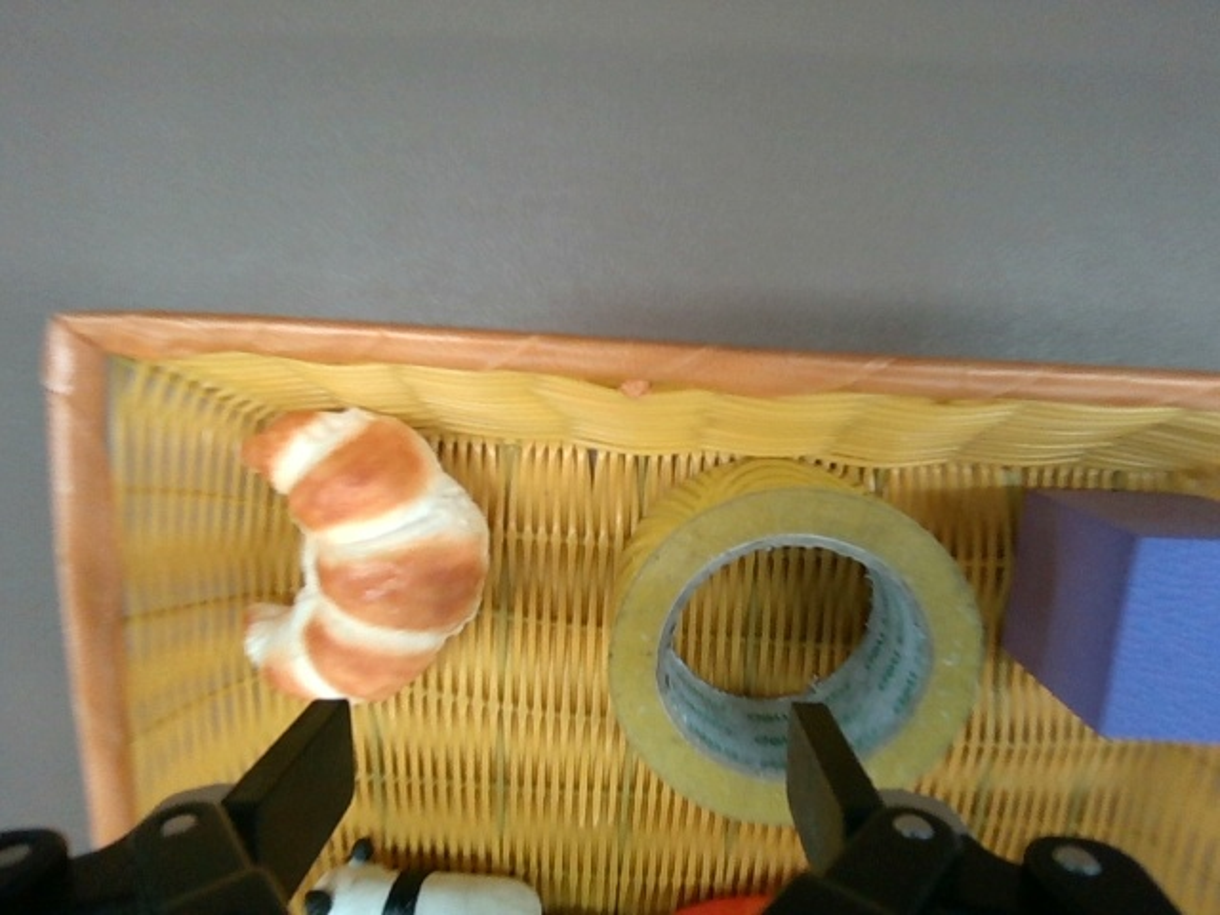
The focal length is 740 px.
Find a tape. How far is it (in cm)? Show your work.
Location: (900, 696)
Edges: (706, 805), (867, 495)
Apparent size = sqrt((867 - 706)^2 + (805 - 495)^2) = 349 px
Physical size ≈ 11.0 cm
Depth = focal length * physical size / apparent size = 740 * 11.0 / 349 = 23.3 cm
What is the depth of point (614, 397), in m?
0.214
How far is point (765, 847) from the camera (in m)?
0.289
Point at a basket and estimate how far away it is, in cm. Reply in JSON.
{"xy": [502, 767], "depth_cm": 28.3}
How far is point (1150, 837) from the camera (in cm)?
27.7
